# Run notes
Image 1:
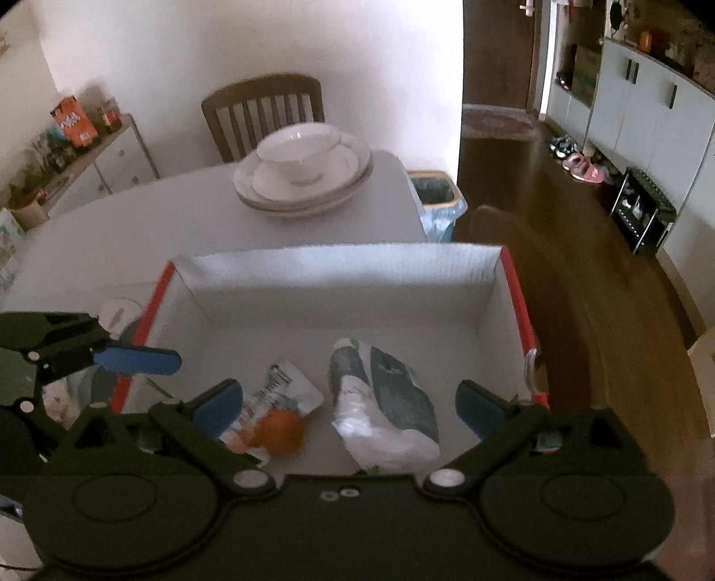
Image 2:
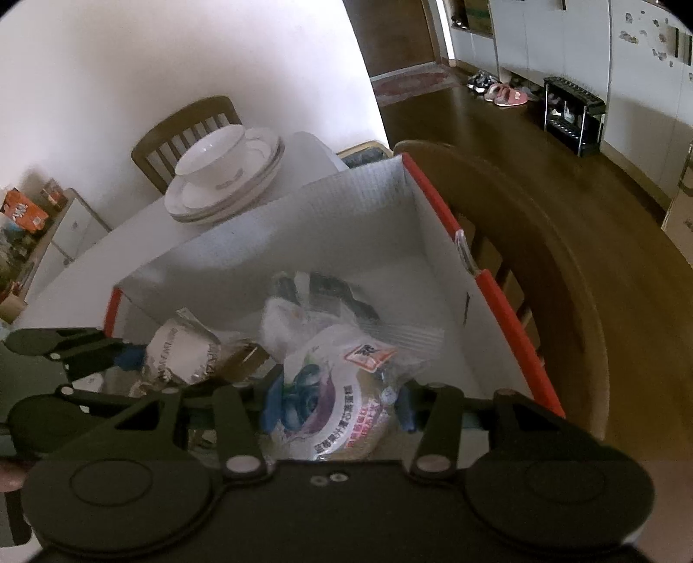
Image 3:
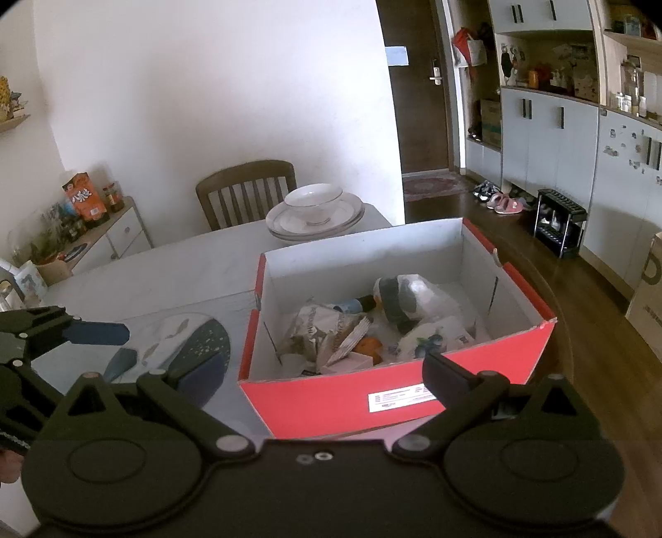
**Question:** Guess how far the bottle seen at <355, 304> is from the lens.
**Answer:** 39.9cm

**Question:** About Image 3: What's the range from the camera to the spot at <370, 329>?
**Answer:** 37.7cm

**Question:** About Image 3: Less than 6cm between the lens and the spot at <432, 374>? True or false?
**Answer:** false

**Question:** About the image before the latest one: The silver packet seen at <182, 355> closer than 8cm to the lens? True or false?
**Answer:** false

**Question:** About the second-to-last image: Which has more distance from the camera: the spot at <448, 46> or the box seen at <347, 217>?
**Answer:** the spot at <448, 46>

